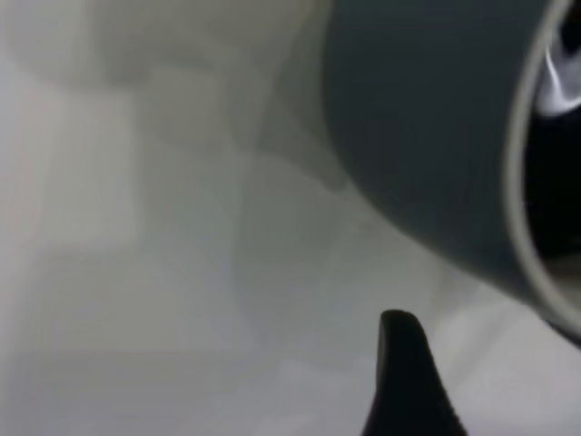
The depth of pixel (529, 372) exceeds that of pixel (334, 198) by 4.3 centimetres.
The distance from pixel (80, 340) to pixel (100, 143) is 6.6 centimetres.
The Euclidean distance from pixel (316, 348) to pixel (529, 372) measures 9.3 centimetres.
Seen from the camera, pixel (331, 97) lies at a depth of 17.0 centimetres.
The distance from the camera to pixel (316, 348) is 20.4 centimetres.
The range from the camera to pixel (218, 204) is 17.9 centimetres.
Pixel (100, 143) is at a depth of 16.5 centimetres.
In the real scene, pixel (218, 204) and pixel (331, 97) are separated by 4.9 centimetres, point to point.
